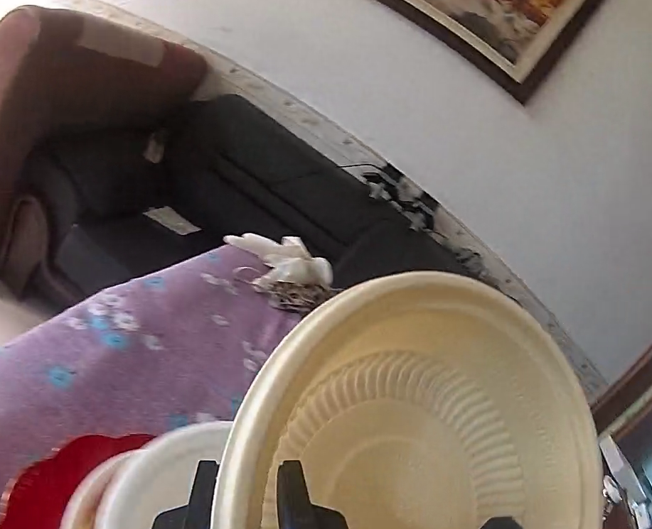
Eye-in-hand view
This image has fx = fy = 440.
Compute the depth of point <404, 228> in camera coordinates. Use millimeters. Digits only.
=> 1655
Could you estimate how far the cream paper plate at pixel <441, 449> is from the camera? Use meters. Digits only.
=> 0.155
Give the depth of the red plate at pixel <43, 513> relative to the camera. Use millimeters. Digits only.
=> 171
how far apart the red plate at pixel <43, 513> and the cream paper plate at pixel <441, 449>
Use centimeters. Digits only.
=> 20.9
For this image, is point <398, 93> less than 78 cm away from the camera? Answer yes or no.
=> No
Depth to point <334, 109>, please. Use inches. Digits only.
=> 70.0
